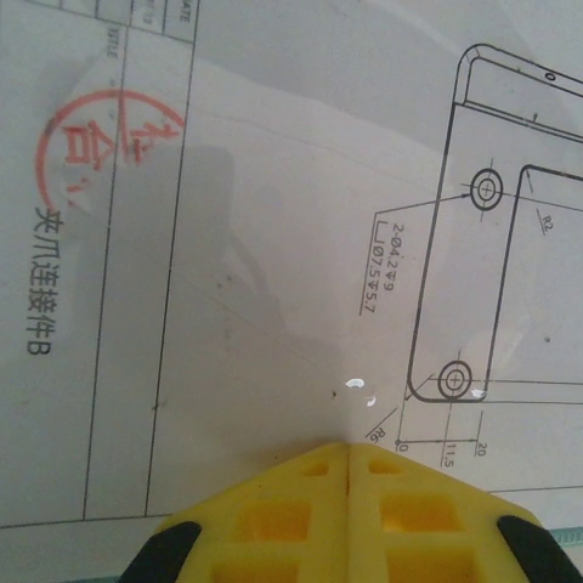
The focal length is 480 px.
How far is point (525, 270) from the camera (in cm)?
9.9
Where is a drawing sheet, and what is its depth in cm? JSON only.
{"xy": [260, 231], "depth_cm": 8.1}
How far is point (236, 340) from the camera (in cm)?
8.3
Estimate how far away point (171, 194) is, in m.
0.076
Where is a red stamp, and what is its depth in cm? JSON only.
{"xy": [106, 120], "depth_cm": 7.1}
